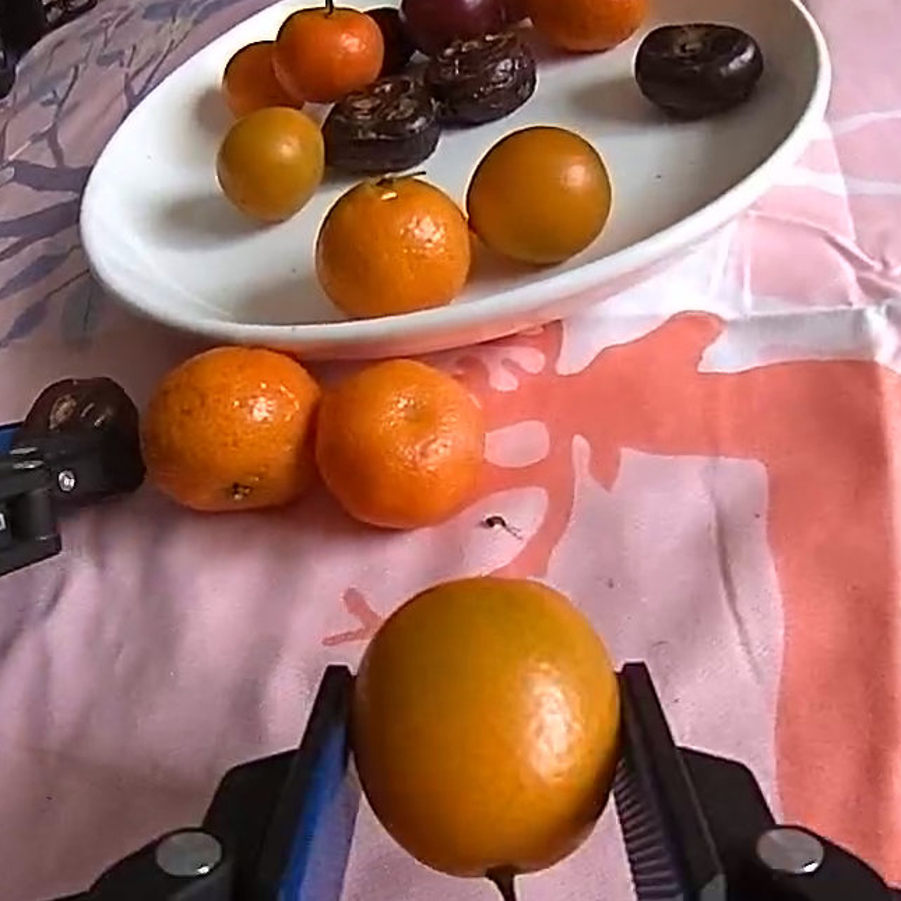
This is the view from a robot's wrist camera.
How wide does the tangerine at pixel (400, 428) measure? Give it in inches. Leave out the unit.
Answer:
1.4
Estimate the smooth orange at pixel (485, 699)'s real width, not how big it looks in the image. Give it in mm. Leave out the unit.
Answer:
35
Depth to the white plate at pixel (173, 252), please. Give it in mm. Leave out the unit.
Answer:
268
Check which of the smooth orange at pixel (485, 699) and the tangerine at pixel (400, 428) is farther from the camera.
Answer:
tangerine
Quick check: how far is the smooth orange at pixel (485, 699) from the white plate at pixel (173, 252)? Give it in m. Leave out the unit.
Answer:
0.224
